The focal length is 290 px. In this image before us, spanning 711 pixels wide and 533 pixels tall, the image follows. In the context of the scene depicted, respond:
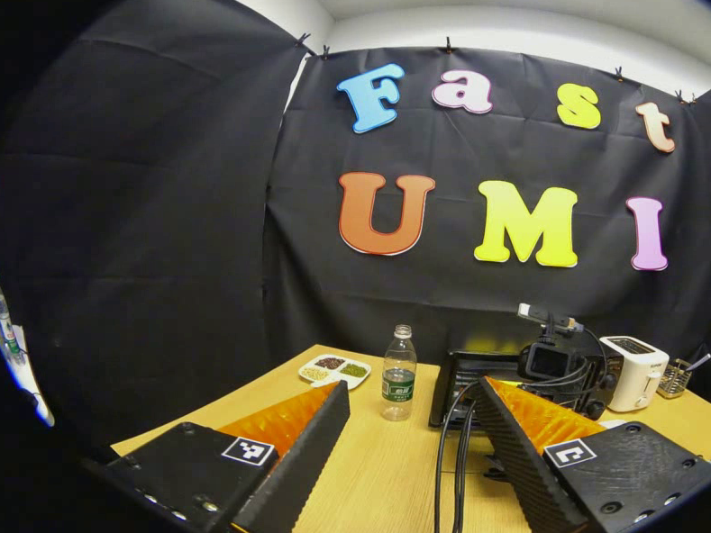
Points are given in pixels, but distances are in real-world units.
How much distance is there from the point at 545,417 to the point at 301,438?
0.10 meters

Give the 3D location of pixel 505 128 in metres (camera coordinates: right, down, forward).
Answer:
(0.482, -0.542, 0.776)

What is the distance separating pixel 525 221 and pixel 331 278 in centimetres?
65.9

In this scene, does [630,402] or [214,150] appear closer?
[630,402]

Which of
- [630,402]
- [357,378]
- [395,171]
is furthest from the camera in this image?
[395,171]

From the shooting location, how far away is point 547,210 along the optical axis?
740 millimetres

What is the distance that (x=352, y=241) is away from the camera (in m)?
0.93

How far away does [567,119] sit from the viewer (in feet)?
2.30

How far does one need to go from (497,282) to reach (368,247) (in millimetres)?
425

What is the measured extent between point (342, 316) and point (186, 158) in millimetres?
745

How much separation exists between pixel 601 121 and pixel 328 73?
3.689 ft

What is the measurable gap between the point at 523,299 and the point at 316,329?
69.5 centimetres

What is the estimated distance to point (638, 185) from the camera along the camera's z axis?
594mm

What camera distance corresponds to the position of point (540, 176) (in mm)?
752

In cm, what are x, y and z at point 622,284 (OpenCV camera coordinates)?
(83.3, 7.6, 62.2)

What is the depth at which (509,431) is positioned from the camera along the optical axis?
8.3cm

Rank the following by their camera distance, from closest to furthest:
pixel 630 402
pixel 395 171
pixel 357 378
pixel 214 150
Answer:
pixel 630 402, pixel 357 378, pixel 214 150, pixel 395 171

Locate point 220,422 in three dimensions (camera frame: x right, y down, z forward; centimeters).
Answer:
(-26.1, 30.9, 40.3)

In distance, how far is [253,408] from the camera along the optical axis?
0.47 m

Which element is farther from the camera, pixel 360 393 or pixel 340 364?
pixel 340 364

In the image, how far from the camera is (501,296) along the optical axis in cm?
78.6

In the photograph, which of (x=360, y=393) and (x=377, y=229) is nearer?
(x=360, y=393)

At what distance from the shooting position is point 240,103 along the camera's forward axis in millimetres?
765
